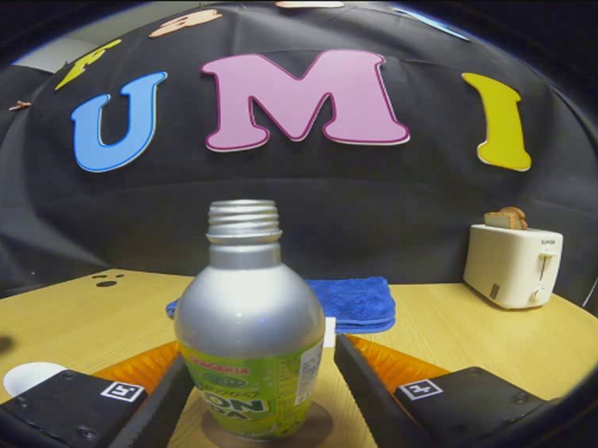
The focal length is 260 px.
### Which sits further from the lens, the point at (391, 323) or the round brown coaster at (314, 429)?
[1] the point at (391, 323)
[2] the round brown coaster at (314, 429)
[1] the point at (391, 323)

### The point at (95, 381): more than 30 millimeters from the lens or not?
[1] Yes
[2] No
[1] Yes

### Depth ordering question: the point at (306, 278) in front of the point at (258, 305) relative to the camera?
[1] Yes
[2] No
[2] No

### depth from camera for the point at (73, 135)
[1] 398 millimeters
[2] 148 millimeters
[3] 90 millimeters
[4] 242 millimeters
[1] 398 millimeters

